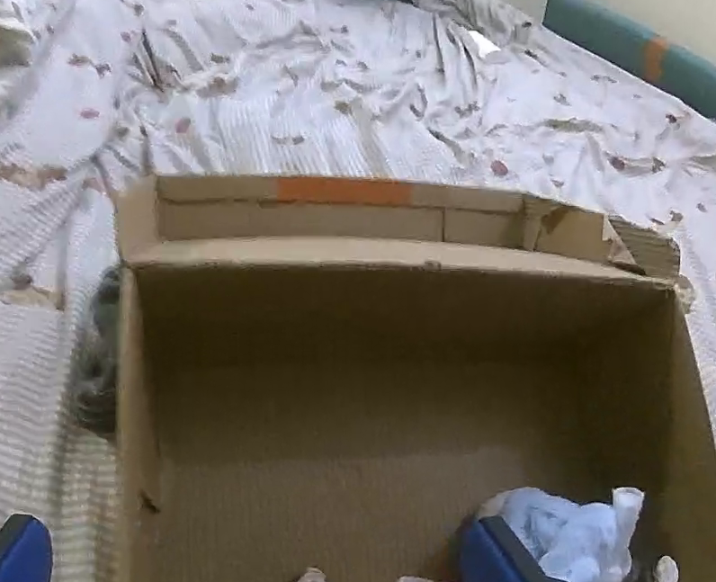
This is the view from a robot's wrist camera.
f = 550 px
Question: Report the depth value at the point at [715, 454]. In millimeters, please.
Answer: 242

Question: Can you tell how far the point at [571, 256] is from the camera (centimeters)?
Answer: 38.7

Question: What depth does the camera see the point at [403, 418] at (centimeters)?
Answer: 31.6

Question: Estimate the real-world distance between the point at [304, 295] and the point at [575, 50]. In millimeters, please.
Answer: 1445

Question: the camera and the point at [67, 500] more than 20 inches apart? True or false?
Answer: False.

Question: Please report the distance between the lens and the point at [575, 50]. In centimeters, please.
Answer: 135.3

